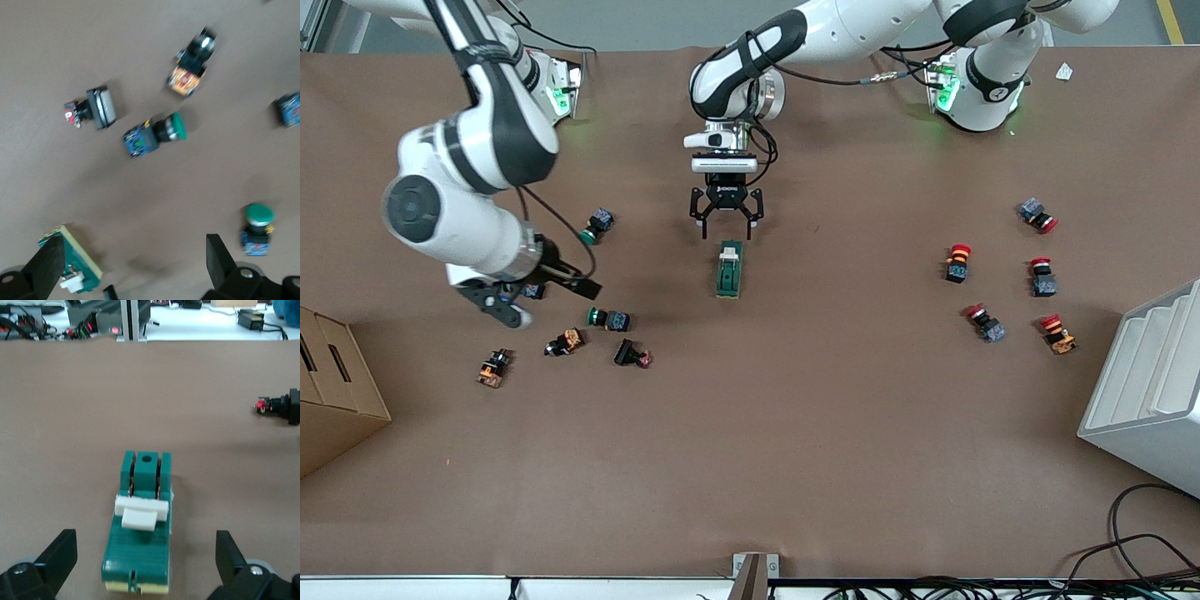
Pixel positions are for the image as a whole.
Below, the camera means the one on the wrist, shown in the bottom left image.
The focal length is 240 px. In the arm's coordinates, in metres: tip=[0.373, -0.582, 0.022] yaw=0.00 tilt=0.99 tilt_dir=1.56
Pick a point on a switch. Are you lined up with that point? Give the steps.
Switch: at (141, 534)
Spot straight below the gripper: (146, 544)
Gap right in the image ≈ -0.004 m
Gap up in the image ≈ 0.008 m
Image right, in the arm's axes = (cos(yaw), sin(yaw)) = (cos(0.00), sin(0.00)) = (1.000, 0.000)
Image up, in the arm's axes = (-sin(yaw), cos(yaw)) = (0.000, 1.000)
Move = gap right * image right + gap up * image up = -0.004 * (1.000, 0.000) + 0.008 * (0.000, 1.000) = (-0.004, 0.008) m
Goal = tip + move = (0.373, -0.582) + (-0.004, 0.008) = (0.369, -0.574) m
Length of the move = sqrt((-0.004)^2 + 0.008^2) = 0.009 m
Lined up (within 0.02 m)? 0.009 < 0.02, so yes
